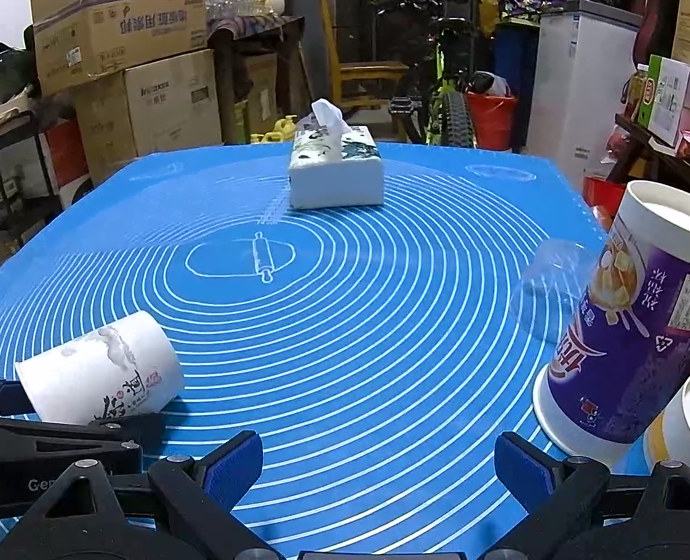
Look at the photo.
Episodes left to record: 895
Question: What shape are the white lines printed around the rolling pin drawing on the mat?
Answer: They are concentric circles.

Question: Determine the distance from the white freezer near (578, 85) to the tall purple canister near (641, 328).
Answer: 140.9cm

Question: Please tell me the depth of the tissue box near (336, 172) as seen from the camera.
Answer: 40.0cm

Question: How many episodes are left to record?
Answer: 895 episodes

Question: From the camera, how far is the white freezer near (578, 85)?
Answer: 117.1cm

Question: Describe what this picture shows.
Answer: A gripper reaches over a table covered with a blue mat, with a tissue box, a paper cup on its side and a purple and white container on it, in a cluttered room with cardboard boxes and a bicycle behind.

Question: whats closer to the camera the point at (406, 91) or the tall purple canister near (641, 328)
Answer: The tall purple canister near (641, 328)

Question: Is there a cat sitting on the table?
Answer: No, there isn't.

